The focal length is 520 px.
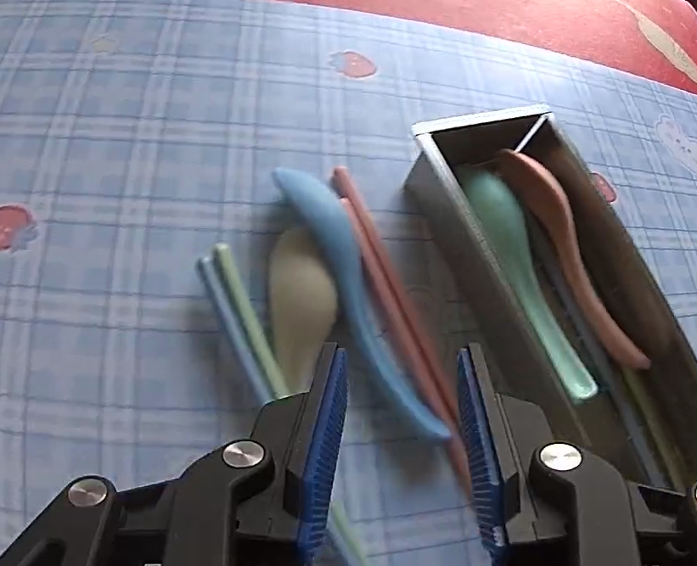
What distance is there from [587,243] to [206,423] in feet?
0.71

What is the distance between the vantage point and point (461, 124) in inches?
10.03

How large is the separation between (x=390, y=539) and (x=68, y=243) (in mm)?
196

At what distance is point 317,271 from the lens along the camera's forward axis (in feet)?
0.74

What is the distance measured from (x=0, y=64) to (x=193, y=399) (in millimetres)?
233

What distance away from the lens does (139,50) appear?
27.5cm

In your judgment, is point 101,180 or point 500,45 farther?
point 500,45

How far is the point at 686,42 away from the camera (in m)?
0.46

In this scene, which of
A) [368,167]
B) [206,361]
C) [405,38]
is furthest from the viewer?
[405,38]

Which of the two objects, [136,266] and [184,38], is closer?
[136,266]

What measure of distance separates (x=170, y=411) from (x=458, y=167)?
0.20 meters

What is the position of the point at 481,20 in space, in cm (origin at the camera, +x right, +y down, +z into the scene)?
(10.3, -20.5, 36.4)

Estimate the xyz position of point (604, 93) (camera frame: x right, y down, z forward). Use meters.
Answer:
(0.207, -0.151, 0.367)

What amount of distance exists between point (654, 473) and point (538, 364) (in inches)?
4.52

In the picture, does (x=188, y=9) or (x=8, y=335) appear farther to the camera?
(x=188, y=9)

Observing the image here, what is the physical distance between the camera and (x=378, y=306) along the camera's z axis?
0.816 feet

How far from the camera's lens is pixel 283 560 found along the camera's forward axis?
68 millimetres

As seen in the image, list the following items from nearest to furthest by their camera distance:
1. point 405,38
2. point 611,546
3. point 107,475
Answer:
point 611,546 → point 107,475 → point 405,38

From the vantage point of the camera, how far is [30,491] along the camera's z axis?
177 millimetres

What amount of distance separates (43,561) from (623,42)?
543mm

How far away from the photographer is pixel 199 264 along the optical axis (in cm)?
22.0

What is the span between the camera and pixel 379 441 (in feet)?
0.73

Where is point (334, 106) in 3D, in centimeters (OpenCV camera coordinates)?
(-0.9, -10.2, 29.1)
